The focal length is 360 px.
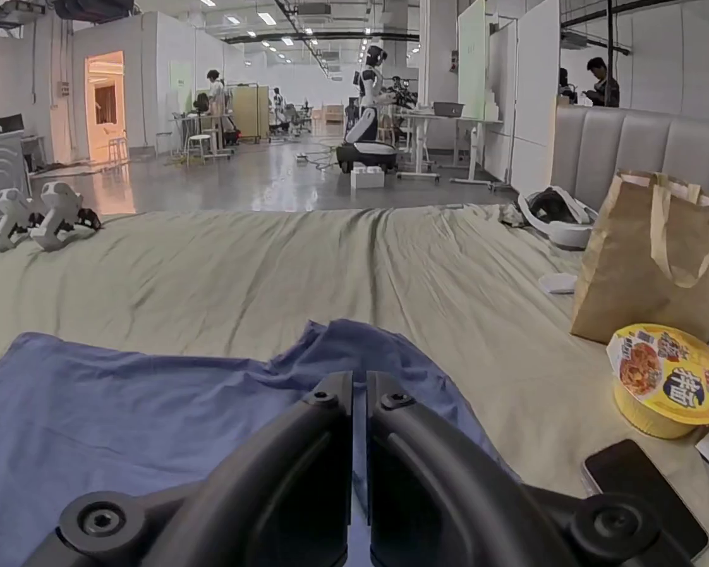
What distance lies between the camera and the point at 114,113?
573.0cm

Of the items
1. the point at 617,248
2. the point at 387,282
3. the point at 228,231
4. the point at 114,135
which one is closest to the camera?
the point at 617,248

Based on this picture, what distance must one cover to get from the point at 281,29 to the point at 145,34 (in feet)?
9.234

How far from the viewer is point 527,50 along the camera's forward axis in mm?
2499

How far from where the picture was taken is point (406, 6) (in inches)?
221.53

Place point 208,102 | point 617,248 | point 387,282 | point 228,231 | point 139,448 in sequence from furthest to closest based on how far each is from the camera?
point 208,102 → point 228,231 → point 387,282 → point 617,248 → point 139,448

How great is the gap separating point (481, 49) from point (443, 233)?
11.416 ft

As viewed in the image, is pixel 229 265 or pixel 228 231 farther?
pixel 228 231

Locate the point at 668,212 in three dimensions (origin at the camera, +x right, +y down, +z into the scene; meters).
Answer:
(0.356, -0.065, 0.300)

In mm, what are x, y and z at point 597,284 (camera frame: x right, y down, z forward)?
(330, 12, 420)

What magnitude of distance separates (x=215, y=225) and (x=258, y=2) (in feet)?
24.450

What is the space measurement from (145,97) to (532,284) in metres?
7.506

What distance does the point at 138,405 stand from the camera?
357 millimetres

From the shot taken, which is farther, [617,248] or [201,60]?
[201,60]

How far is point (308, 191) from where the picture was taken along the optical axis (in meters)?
3.501

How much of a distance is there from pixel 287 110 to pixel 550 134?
6.179 meters

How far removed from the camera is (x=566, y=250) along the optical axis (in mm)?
752

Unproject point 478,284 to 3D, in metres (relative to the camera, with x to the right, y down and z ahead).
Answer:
(0.226, 0.005, 0.633)

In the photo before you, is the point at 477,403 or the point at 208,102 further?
the point at 208,102

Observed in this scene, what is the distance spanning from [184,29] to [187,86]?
1319mm

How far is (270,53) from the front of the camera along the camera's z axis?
6.046m

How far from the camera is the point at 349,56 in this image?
602.8 centimetres

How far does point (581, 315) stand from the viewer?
45.6 centimetres
